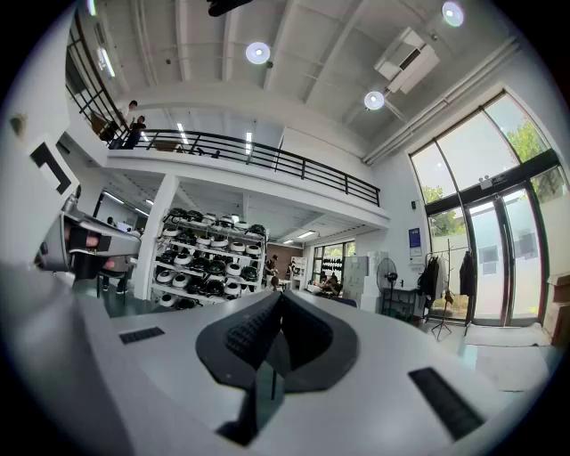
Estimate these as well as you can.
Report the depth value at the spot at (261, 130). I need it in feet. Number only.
16.8
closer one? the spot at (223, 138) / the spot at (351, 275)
spot at (223, 138)
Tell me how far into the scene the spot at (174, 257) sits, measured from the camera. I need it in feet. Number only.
6.9
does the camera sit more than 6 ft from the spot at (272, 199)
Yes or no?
Yes.
